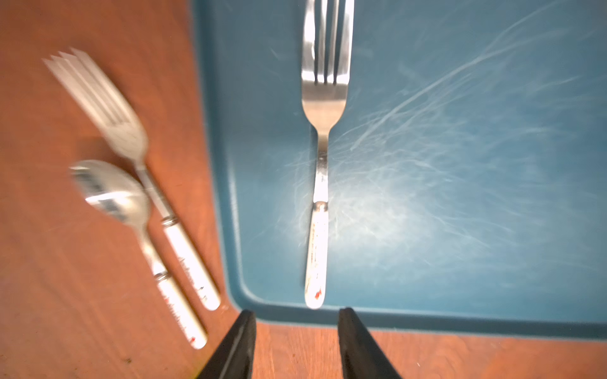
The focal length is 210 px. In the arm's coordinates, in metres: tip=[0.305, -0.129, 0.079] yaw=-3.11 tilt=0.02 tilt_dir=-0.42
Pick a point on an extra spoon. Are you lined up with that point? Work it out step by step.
Extra spoon: pixel (112, 193)
Where the gripper would land: (302, 222)
Gap right in the picture ≈ -0.126 m
Gap up in the picture ≈ 0.025 m
Picture right, in the arm's axes = (cos(yaw), sin(yaw)) = (cos(-3.11), sin(-3.11)) = (-1.000, -0.032)
Picture up, in the arm's axes = (-sin(yaw), cos(yaw)) = (0.032, -1.000)
Move = gap right × picture right + gap up × picture up = -0.126 × (-1.000, -0.032) + 0.025 × (0.032, -1.000) = (0.127, -0.021) m
Goal = tip + move = (0.305, -0.129) + (0.127, -0.021) = (0.432, -0.150) m
Length of the move = √(0.127² + (-0.021)²) = 0.129 m
Lined up (within 0.02 m)? 0.129 ≥ 0.02, so no
